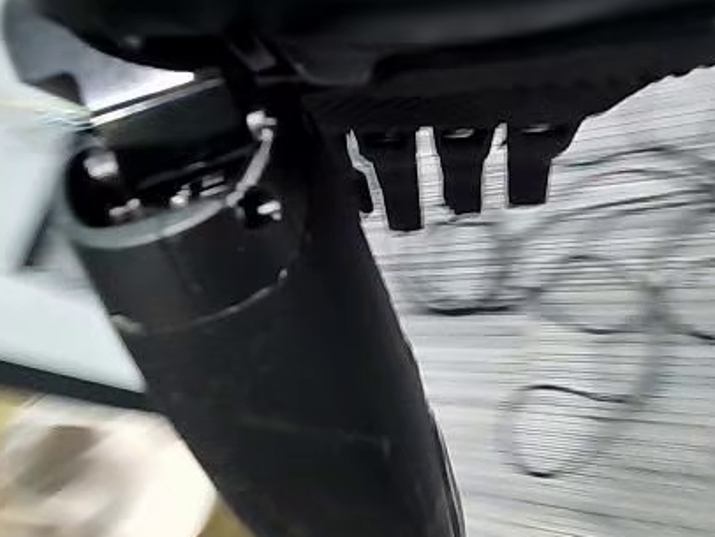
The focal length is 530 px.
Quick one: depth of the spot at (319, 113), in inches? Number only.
2.6
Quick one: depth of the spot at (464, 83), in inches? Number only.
2.4
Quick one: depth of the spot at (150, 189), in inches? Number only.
2.4
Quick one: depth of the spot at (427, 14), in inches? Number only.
1.9
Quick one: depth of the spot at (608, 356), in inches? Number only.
21.8
